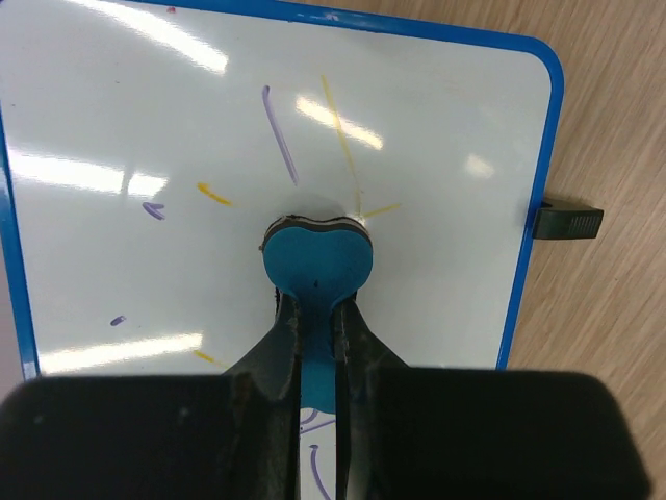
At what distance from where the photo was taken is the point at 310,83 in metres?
0.146

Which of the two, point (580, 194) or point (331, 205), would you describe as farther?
point (580, 194)

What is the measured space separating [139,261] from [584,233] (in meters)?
0.181

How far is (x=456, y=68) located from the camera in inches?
6.07

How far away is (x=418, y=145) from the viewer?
161 millimetres

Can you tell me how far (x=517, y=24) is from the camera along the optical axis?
0.186 metres

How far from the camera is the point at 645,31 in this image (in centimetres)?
16.7

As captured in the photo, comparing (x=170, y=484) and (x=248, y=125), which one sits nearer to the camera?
(x=170, y=484)

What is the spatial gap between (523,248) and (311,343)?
0.362 feet

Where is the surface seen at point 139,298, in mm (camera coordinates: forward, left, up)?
(158, 76, -18)

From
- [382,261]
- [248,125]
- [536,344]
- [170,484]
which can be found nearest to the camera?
[170,484]

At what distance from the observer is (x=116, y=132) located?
140mm

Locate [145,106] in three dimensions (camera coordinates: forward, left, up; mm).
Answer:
(139, 65, 50)

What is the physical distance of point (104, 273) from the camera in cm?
15.4

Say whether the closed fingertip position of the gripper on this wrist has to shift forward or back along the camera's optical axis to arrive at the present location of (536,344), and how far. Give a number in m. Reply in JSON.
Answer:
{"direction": "forward", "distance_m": 0.064}

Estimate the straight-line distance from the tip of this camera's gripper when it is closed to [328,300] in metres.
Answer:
0.015

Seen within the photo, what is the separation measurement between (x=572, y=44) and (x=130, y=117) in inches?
7.29

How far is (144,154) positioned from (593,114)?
7.43 inches

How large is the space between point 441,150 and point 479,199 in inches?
1.10

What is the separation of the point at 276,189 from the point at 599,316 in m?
0.166

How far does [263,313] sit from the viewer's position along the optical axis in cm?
16.8

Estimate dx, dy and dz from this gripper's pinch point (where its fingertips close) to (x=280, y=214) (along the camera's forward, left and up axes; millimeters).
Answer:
(8, 17, 33)

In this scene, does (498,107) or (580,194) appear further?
(580,194)

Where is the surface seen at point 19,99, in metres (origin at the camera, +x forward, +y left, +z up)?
(0.132, 0.103, 0.050)

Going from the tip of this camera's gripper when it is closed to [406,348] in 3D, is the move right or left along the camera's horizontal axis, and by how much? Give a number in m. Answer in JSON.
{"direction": "right", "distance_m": 0.037}

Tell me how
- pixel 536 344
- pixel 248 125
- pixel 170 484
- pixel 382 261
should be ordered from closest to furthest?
pixel 170 484 < pixel 248 125 < pixel 382 261 < pixel 536 344

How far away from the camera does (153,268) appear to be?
156 mm
